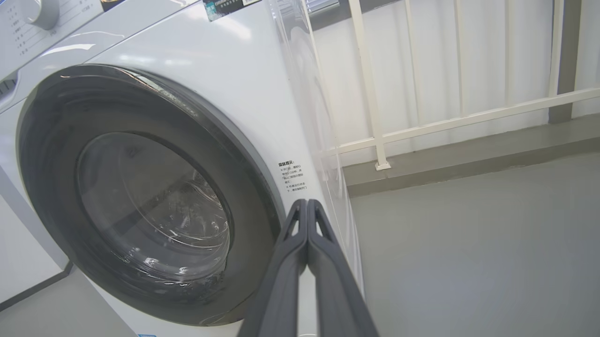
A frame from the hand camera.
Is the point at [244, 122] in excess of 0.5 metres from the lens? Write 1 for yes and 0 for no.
0
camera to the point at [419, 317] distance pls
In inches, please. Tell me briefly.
The z-distance from the camera to the point at [419, 317] is 20.6 inches.
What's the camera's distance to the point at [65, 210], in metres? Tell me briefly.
Seen from the camera, the point at [65, 210] lies at a depth of 0.393 metres.
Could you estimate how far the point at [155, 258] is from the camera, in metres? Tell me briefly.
The range from the camera to the point at [155, 258] is 0.450 metres.
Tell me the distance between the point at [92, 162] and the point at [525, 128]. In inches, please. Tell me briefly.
Measured in 3D, the distance from the point at [92, 162] to the point at [525, 128] is 61.6 inches.
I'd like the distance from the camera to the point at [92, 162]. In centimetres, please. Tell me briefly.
The depth of the point at [92, 162] is 37.8 centimetres.
